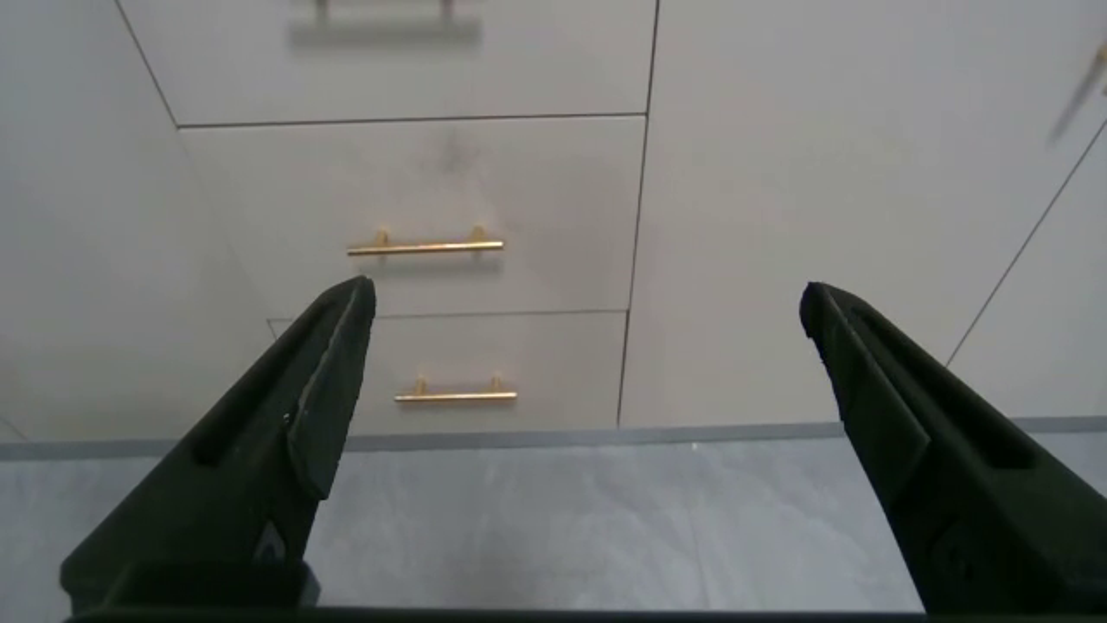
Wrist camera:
Along its longest axis, how long is the drawer near 531,179? (Unit: m) 0.415
From the camera, how far is the handle near 493,395? (Unit: m) 0.732
